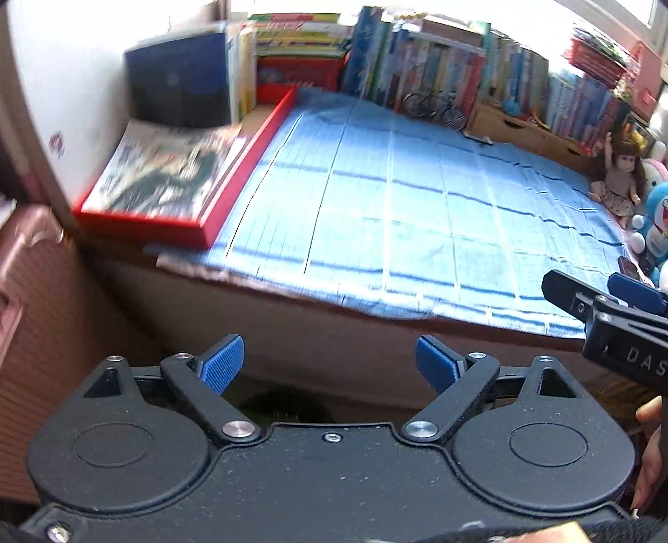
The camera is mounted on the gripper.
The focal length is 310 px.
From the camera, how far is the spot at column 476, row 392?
Around 3 in.
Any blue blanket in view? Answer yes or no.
Yes.
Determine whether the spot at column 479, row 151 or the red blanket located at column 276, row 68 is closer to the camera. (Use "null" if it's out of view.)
null
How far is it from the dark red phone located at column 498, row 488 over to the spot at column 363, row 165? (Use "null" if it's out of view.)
null
